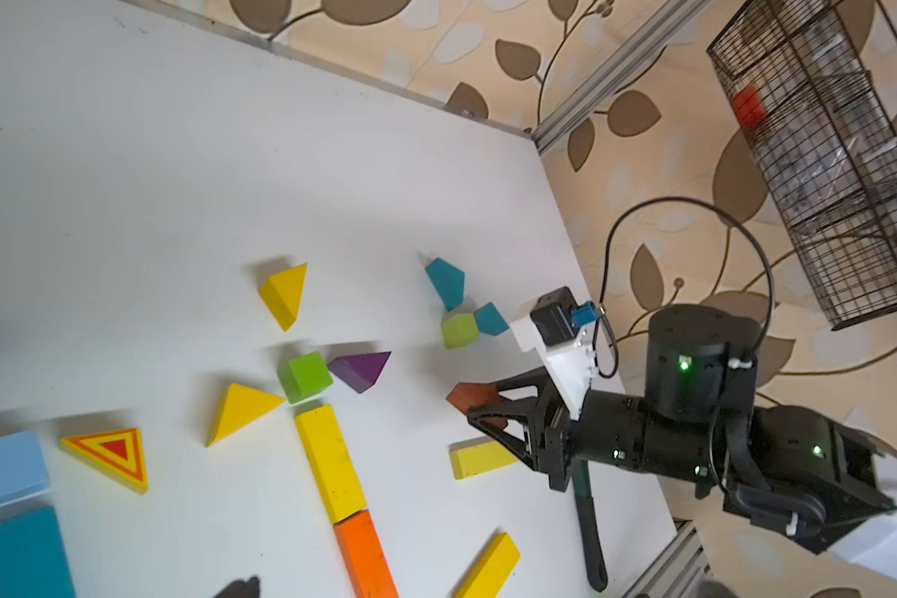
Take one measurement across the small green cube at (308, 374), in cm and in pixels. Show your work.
True span ≈ 3.7 cm
Opposite edges: (283, 385), (326, 368)
Span in pixels = √((326 − 283)² + (385 − 368)²) = 46 px
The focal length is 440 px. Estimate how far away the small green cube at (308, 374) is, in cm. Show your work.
Depth = focal length × true span ÷ span in pixels = 440 × 3.7 ÷ 46 = 35.4 cm
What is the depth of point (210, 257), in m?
0.372
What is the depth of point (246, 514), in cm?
33.1
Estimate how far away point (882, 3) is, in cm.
51.7
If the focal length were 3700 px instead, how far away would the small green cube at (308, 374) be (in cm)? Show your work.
Depth = focal length × true span ÷ span in pixels = 3700 × 3.7 ÷ 46 = 297.6 cm
